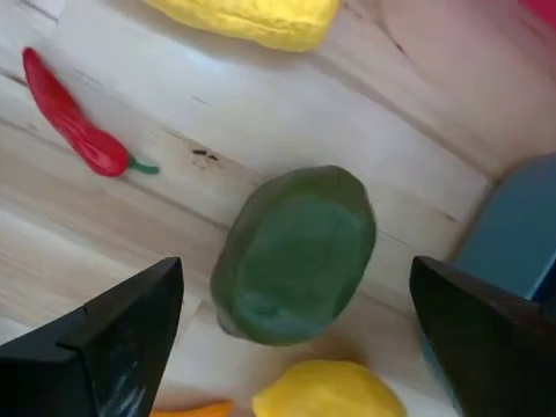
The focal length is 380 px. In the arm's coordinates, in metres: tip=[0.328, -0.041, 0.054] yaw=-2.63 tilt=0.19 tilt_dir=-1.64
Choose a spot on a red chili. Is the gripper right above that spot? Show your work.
Red chili: pixel (73, 117)
Going straight down, the gripper lands at: (287, 251)
Offset right in the picture ~ -0.075 m
Offset up in the picture ~ 0.046 m
Picture right, in the arm's axes = (cos(yaw), sin(yaw)) = (cos(-2.63), sin(-2.63)) = (-0.872, -0.490)
Picture up, in the arm's axes = (-sin(yaw), cos(yaw)) = (0.490, -0.872)
Move = offset right * picture right + offset up * picture up = -0.075 * (-0.872, -0.490) + 0.046 * (0.490, -0.872) = (0.088, -0.003) m
Target = tip + move = (0.328, -0.041) + (0.088, -0.003) = (0.416, -0.044) m
Length of the move = sqrt(0.088**2 + (-0.003)**2) = 0.088 m
Lined up (within 0.02 m)? 0.088 >= 0.02, so no
